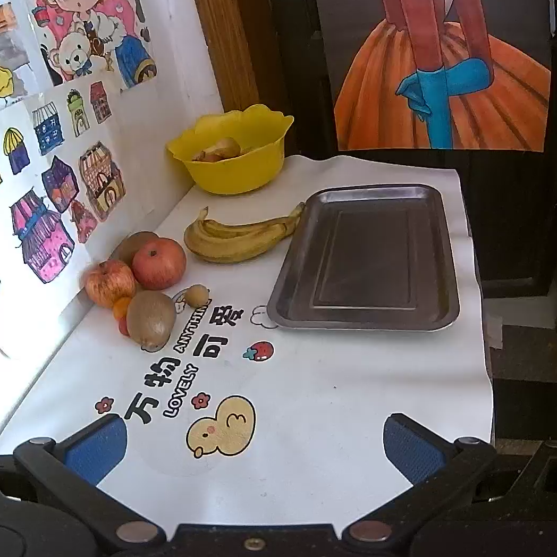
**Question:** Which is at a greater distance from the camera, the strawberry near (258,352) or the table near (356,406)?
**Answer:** the strawberry

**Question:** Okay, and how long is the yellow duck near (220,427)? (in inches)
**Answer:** 2.8in

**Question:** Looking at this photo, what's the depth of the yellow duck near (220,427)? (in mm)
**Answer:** 356mm

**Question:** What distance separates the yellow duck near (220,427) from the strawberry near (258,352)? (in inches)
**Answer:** 3.7in

